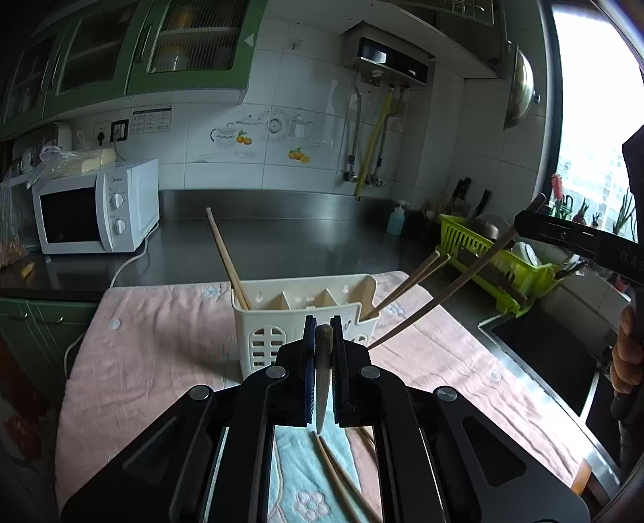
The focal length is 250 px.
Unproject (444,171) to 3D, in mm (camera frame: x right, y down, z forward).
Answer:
(601, -444, 1089)

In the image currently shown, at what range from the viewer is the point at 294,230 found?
0.936 meters

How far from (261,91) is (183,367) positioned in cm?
95.9

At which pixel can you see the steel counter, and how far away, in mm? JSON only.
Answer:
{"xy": [306, 237], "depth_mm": 884}

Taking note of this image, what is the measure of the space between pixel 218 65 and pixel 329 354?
2.585ft

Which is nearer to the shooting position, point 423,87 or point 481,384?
point 481,384

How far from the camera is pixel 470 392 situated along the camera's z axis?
0.328 metres

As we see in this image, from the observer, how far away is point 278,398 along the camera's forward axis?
72 millimetres

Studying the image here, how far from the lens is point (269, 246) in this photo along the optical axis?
0.776 meters

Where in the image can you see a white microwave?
[97, 209]

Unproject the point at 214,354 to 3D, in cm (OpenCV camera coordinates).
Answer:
(-17.2, 14.8, 34.3)

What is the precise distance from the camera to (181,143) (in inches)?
30.41

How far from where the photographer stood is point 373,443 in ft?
0.817

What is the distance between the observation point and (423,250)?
982mm

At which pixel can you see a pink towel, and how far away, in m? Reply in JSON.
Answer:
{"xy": [161, 342], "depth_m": 0.330}

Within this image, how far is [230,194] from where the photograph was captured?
935 mm

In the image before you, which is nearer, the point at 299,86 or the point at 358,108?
the point at 299,86

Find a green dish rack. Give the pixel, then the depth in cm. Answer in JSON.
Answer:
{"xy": [499, 262], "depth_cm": 61.5}

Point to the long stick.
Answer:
(443, 298)

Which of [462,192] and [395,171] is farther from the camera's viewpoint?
[395,171]

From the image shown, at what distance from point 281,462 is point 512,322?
2.350 ft

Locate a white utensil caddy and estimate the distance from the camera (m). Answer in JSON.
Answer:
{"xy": [282, 322], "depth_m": 0.263}

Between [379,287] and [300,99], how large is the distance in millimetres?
806
